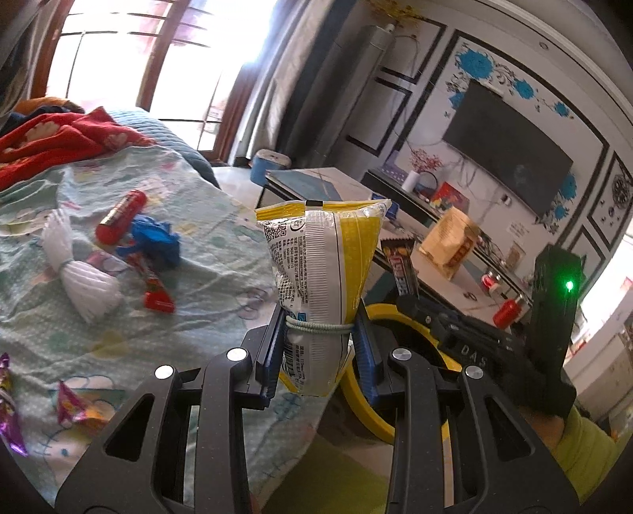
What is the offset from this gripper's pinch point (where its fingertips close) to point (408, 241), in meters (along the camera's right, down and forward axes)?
(0.083, -0.044, 0.077)

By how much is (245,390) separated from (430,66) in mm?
2737

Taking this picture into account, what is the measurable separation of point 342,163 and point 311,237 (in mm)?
2560

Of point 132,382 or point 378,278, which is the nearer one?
point 132,382

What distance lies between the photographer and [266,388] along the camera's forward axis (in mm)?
67

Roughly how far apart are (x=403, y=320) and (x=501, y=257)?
2113mm

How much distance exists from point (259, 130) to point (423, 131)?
1.50 m

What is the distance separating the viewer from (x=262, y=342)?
0.08 m

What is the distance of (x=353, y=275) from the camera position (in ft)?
0.35

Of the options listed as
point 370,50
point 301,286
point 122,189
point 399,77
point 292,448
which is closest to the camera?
point 301,286

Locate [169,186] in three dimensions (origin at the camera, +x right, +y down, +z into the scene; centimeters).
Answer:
(-24.1, -10.7, 33.6)

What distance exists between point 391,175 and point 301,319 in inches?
90.35

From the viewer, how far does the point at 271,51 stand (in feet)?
4.65

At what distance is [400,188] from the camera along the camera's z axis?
1.97m

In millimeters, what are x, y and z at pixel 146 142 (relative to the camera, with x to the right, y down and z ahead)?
(-360, -233, 387)

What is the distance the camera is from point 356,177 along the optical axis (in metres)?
2.45

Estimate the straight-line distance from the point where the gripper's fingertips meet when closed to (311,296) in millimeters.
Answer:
33

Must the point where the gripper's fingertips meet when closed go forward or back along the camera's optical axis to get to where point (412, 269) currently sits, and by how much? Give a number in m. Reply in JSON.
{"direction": "forward", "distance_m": 0.076}

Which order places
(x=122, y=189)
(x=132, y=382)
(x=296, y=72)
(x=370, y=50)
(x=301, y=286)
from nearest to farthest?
(x=301, y=286) → (x=132, y=382) → (x=122, y=189) → (x=296, y=72) → (x=370, y=50)

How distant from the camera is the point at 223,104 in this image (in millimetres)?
1626

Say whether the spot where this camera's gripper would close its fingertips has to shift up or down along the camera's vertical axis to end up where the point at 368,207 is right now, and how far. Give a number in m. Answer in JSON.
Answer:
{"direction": "up", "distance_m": 0.058}

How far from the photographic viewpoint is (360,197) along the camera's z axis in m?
1.21

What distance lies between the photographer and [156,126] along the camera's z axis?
76.5cm

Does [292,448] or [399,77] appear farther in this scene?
[399,77]

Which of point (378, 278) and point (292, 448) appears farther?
point (378, 278)

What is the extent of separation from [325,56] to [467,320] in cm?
230.2

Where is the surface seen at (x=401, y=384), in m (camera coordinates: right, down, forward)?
(0.027, 0.042, 0.066)
